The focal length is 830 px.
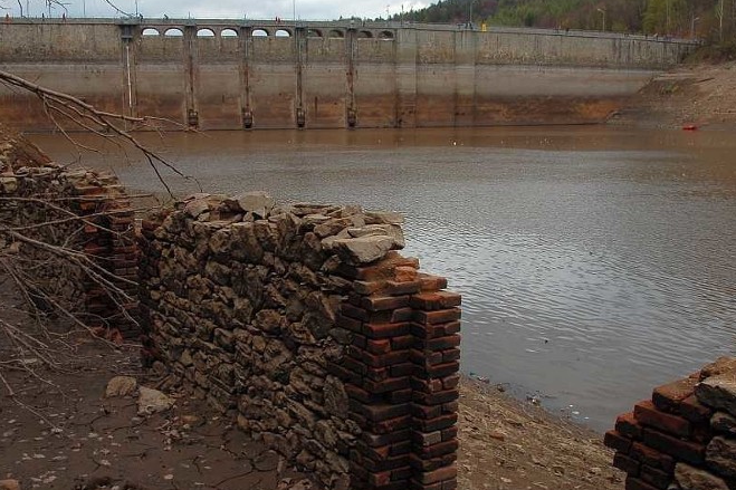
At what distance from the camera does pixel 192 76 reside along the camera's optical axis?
5307 cm

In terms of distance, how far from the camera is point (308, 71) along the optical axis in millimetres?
56227

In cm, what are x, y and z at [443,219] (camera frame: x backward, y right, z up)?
(-1932, 177, 60)

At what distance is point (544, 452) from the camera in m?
6.88

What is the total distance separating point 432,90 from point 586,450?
179 ft

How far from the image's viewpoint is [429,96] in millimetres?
60082

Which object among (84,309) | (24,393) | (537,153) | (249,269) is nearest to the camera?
(249,269)

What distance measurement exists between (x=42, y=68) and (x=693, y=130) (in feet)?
133

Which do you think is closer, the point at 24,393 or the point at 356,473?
the point at 356,473

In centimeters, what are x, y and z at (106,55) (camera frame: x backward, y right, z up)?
(-5090, -1598, 1160)

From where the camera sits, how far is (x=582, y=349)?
32.7 feet

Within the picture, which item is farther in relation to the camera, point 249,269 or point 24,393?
point 24,393

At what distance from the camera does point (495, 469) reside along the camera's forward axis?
6263mm

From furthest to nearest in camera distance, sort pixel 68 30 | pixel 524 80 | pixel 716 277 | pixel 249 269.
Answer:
1. pixel 524 80
2. pixel 68 30
3. pixel 716 277
4. pixel 249 269

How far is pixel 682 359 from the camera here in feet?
31.4

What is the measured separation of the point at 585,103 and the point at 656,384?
200 ft

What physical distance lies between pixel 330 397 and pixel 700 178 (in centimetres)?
2439

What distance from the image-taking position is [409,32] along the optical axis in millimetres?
59865

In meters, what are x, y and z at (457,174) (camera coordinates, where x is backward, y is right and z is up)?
(-29.26, 3.15, 2.48)

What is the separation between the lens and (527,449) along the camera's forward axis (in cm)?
689

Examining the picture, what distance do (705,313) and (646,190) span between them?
13.6 metres

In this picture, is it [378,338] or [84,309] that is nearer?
[378,338]

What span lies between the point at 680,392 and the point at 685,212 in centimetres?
1765
